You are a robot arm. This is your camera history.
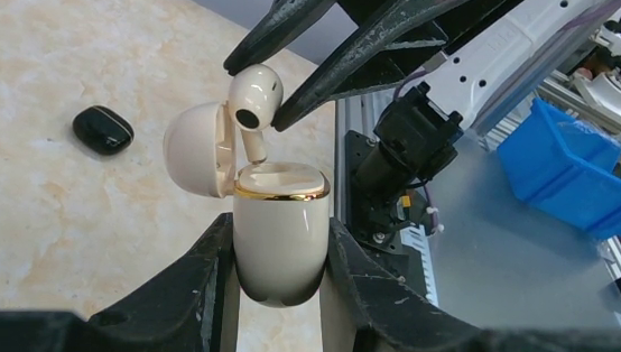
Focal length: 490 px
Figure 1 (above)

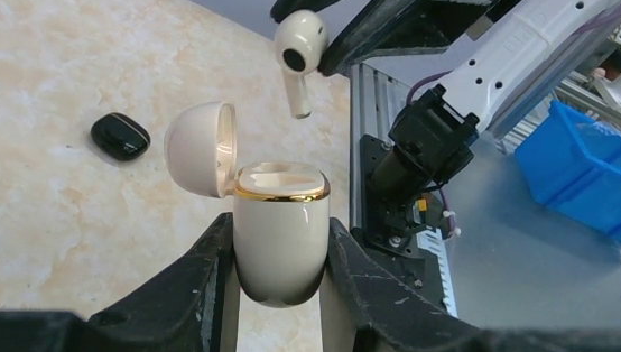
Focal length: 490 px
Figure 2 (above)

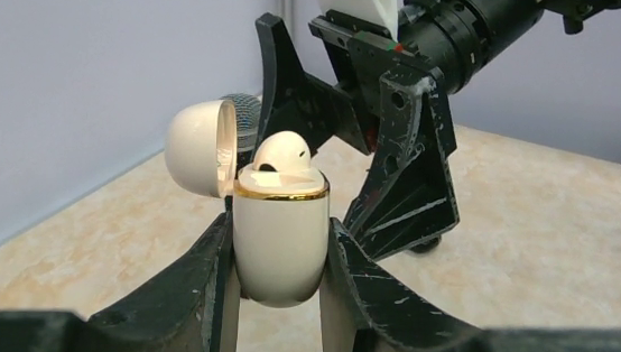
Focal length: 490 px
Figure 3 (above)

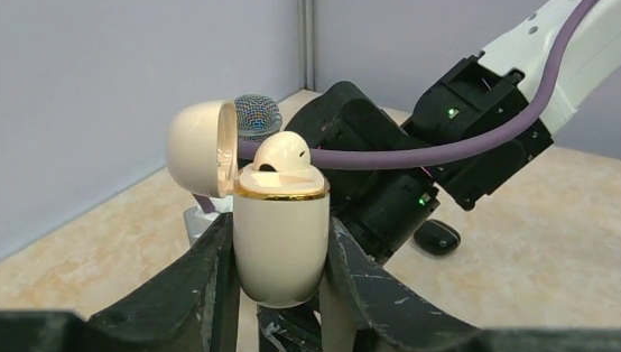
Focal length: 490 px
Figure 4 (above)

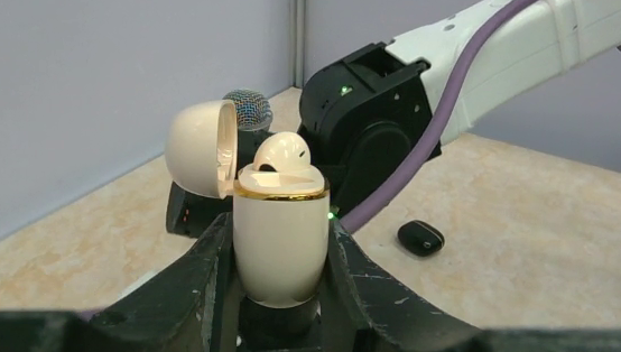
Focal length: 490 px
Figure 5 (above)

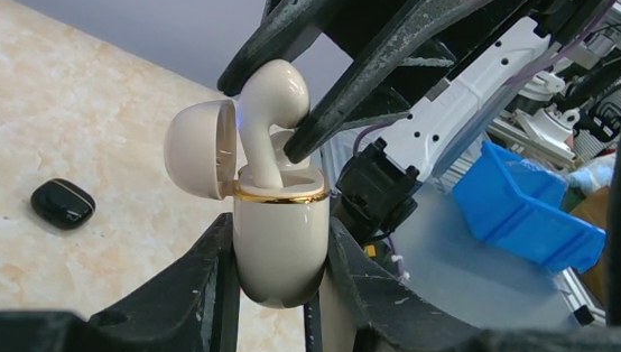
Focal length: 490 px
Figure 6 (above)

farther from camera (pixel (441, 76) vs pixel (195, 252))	pixel (441, 76)
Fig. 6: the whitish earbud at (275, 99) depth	0.10 m
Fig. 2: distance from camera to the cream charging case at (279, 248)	0.10 m
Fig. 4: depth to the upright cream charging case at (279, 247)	0.10 m
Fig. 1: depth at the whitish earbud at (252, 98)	0.12 m
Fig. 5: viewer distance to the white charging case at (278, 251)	0.10 m
